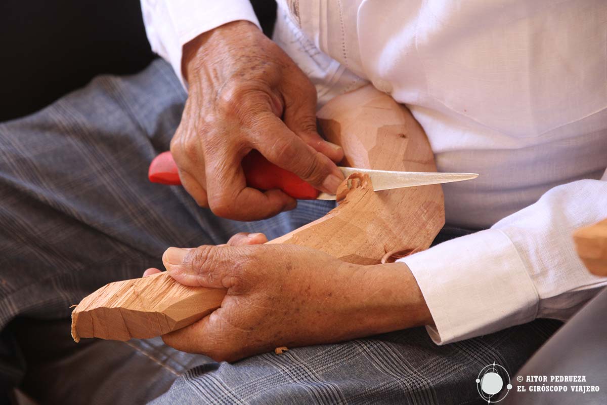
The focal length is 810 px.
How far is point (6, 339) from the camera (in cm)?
59.8
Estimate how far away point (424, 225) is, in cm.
52.8
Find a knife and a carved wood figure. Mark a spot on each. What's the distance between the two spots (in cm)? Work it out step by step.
Knife: at (298, 186), depth ≈ 55.1 cm
Carved wood figure: at (330, 234), depth ≈ 50.4 cm
Difference across the image ≈ 3.7 cm
Depth difference = 55.1 - 50.4 = 4.7 cm
Straight-line distance = √(difference across the image² + depth difference²) = √(3.7² + 4.7²) = 6.0 cm
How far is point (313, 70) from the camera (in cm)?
61.7
